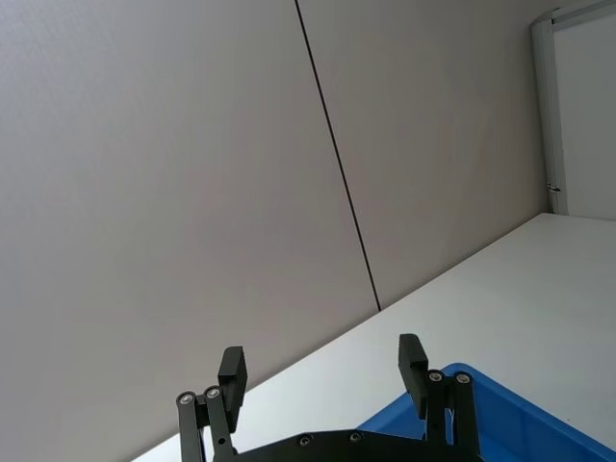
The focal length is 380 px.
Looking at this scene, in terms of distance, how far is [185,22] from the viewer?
0.422 metres

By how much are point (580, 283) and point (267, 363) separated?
45.3cm

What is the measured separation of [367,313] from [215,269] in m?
0.258

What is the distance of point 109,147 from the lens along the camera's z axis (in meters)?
0.405

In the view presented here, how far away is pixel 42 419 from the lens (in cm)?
40.4

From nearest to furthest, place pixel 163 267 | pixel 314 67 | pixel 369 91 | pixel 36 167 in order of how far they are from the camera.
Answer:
pixel 36 167 → pixel 163 267 → pixel 314 67 → pixel 369 91

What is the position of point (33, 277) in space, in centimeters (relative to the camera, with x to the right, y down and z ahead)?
(-28.3, 5.4, 38.5)

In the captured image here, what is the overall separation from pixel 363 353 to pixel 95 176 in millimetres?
397

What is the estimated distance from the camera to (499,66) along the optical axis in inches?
25.53

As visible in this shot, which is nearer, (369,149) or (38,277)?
(38,277)

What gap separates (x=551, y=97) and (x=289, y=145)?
501 millimetres

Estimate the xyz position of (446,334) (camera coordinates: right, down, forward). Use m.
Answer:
(0.185, 0.148, 0.511)

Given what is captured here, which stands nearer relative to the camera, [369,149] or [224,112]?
[224,112]

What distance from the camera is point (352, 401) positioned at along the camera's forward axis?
447mm

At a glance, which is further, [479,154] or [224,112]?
[479,154]

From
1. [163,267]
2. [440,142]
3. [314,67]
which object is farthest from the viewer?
[440,142]

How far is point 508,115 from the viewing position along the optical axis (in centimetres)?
67.7

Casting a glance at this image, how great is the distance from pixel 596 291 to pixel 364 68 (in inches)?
17.19

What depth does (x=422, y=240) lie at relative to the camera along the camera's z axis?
0.633m

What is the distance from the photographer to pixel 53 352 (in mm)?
402

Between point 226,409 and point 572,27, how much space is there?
0.748 metres

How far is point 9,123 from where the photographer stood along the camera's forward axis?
36.3 centimetres

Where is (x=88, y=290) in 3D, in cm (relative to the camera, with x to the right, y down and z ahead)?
(-24.2, 7.1, 41.1)
